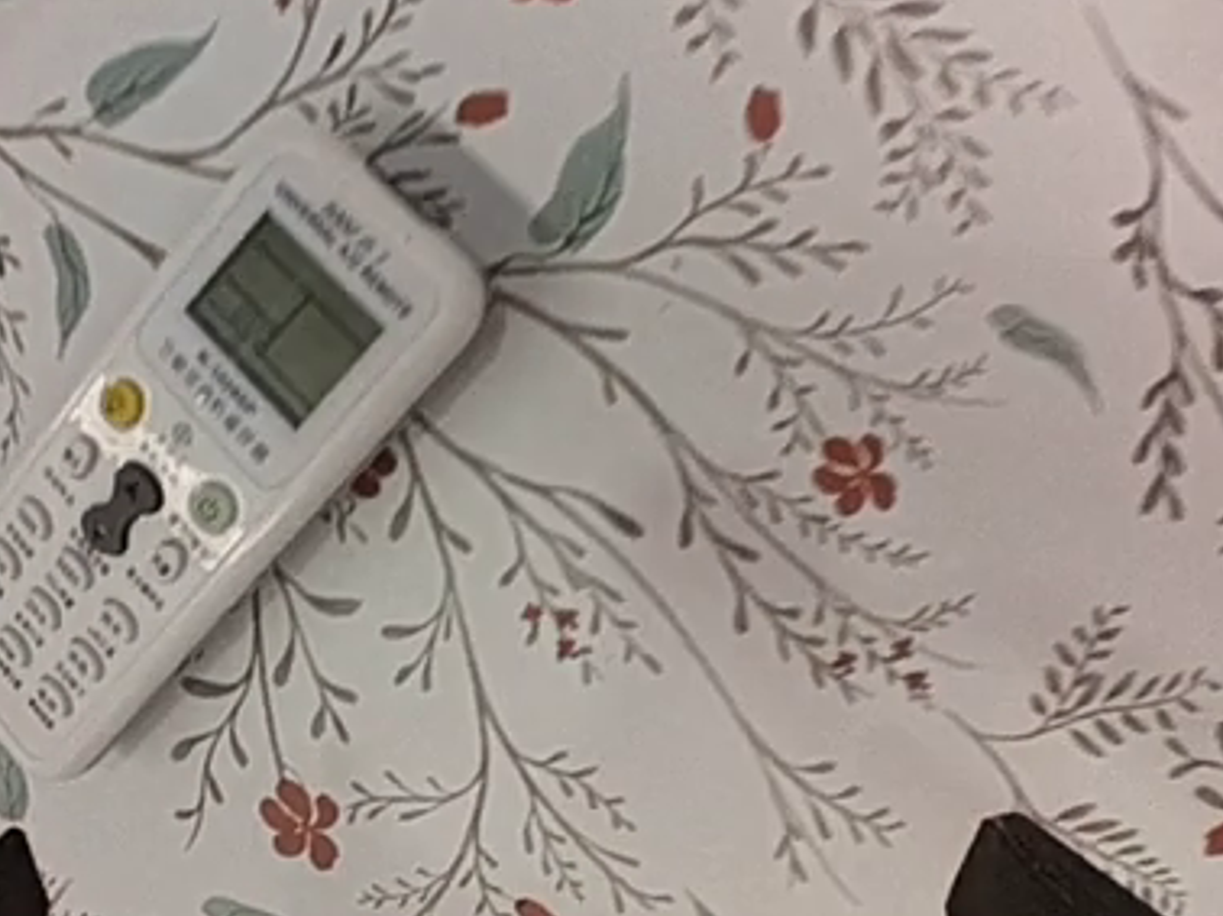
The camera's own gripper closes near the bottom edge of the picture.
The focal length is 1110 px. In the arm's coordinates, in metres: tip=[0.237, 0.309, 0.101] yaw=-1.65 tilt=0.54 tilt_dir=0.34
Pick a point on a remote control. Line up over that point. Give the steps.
Remote control: pixel (286, 341)
Spot straight below the gripper: (619, 669)
Error right in the picture ≈ -0.051 m
Error up in the picture ≈ 0.057 m
Picture right, in the arm's axes = (cos(yaw), sin(yaw)) = (cos(-1.65), sin(-1.65)) = (-0.079, -0.997)
Picture up, in the arm's axes = (-sin(yaw), cos(yaw)) = (0.997, -0.079)
Move = error right × picture right + error up × picture up = -0.051 × (-0.079, -0.997) + 0.057 × (0.997, -0.079) = (0.061, 0.046) m
Goal = tip + move = (0.237, 0.309) + (0.061, 0.046) = (0.298, 0.355) m
Length of the move = √(0.061² + 0.046²) = 0.076 m
Lined up to begin with (within 0.02 m)? 0.076 ≥ 0.02, so no
